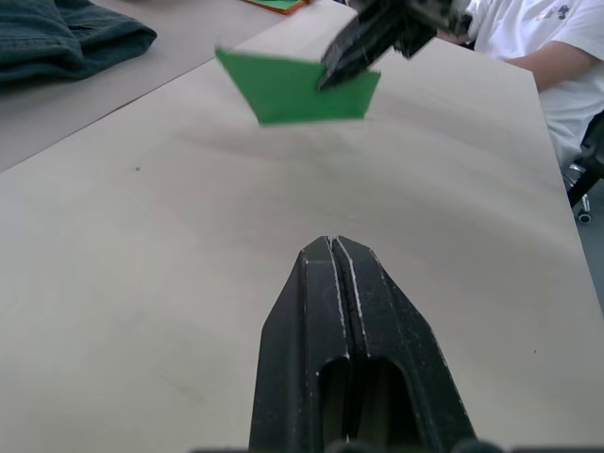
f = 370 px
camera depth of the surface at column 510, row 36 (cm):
94.5
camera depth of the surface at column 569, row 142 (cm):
92.7
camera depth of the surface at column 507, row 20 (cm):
94.9
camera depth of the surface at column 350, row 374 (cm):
5.9
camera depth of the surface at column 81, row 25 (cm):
34.5
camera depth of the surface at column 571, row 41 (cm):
83.0
